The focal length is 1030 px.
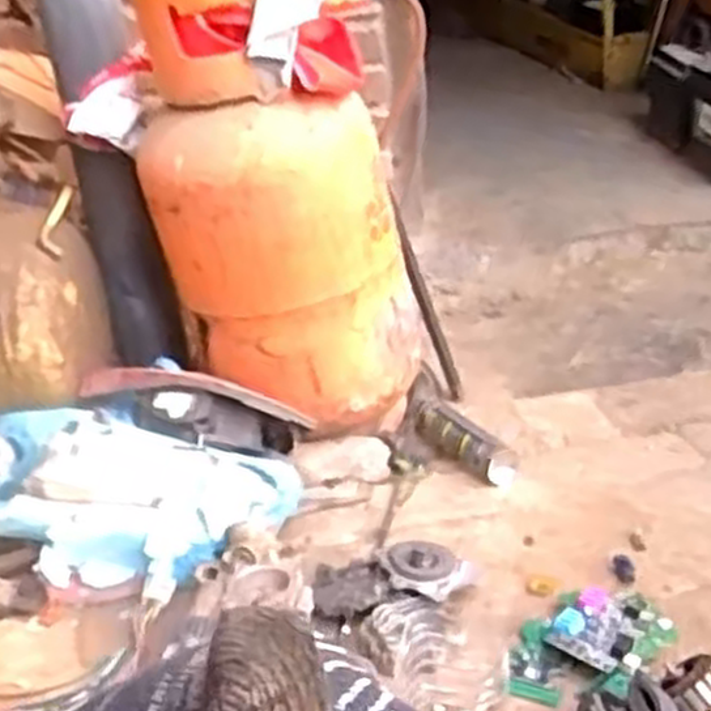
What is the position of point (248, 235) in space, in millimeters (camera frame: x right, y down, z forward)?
(-128, -143, 1288)

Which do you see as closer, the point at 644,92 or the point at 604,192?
the point at 604,192

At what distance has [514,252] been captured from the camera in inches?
73.06

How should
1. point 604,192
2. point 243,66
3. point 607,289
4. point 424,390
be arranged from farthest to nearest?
point 604,192 → point 607,289 → point 424,390 → point 243,66

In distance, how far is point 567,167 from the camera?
85.91 inches

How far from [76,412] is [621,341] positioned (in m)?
0.840

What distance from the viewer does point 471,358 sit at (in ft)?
5.446

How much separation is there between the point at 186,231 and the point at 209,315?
0.121 m

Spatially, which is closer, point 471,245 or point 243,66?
point 243,66

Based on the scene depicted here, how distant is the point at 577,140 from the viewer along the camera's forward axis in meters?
2.377

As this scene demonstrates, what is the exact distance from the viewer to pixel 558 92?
111.70 inches

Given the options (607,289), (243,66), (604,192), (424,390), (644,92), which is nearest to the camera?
(243,66)

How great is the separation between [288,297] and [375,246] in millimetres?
131

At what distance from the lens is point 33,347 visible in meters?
1.267

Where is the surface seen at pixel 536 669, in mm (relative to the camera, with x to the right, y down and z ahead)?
(181, 313, 995)

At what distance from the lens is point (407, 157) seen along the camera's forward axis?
1.853 meters

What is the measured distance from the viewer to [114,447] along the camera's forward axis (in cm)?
124.2

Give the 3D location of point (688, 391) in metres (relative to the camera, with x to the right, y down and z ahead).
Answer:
(0.485, 0.052, 1.477)

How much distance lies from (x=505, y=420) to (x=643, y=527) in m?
0.327

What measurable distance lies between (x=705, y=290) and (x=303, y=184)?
807mm

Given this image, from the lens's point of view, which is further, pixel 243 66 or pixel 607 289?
pixel 607 289

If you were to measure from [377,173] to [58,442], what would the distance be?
1.690 ft

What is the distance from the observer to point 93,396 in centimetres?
132.2
